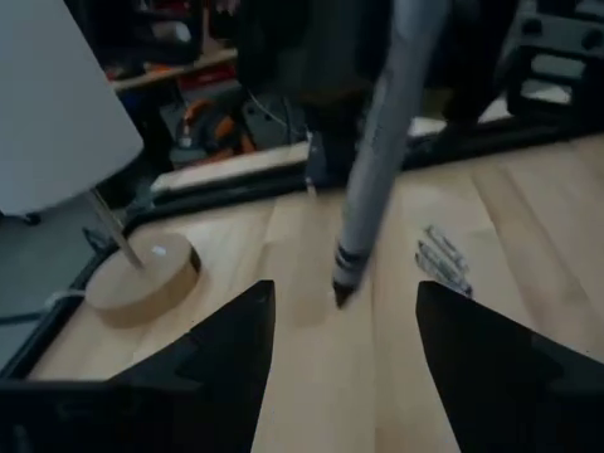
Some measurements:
Query: Which would the camera see as farther away: point (495, 325) or point (537, 209)?
Result: point (537, 209)
Query: Which would the camera see as farther away: point (351, 113) or point (298, 390)?
Result: point (351, 113)
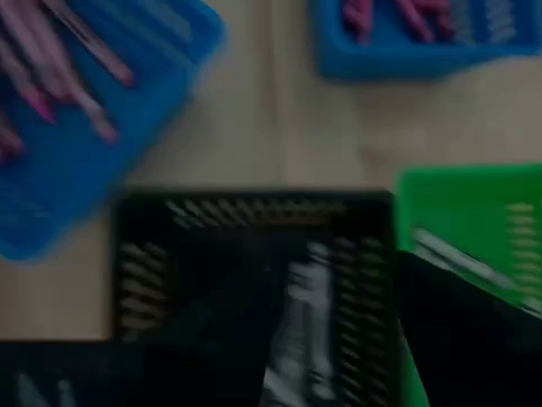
Query: Which would the camera see as farther away: point (343, 247) or point (489, 104)?
Result: point (489, 104)
Query: Which would the camera see as farther away: point (453, 124) or point (127, 31)?
Result: point (453, 124)
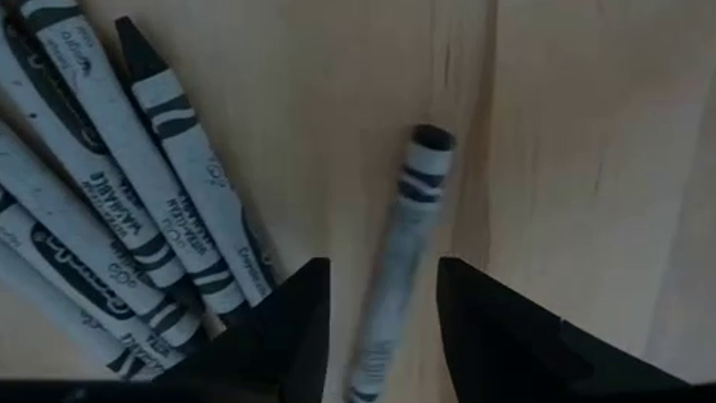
Query: Which would the camera see as farther away: point (480, 186) or point (269, 399)?
Result: point (480, 186)
Query: Which would the camera see as farther away: point (495, 400) or point (321, 241)?
Result: point (321, 241)
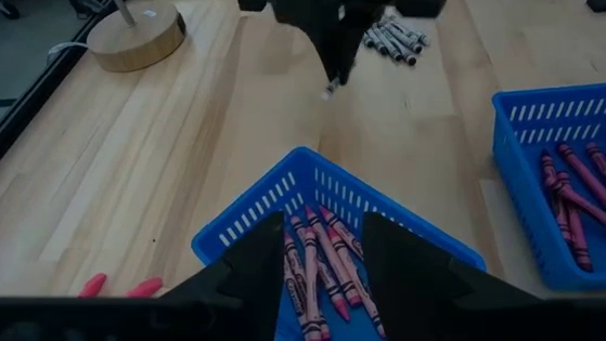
Query: Which would the camera see as farther away: point (243, 156) or point (296, 302)?
Result: point (243, 156)
Query: Which would the camera see as farther away: point (595, 5) or point (491, 230)?
Result: point (595, 5)
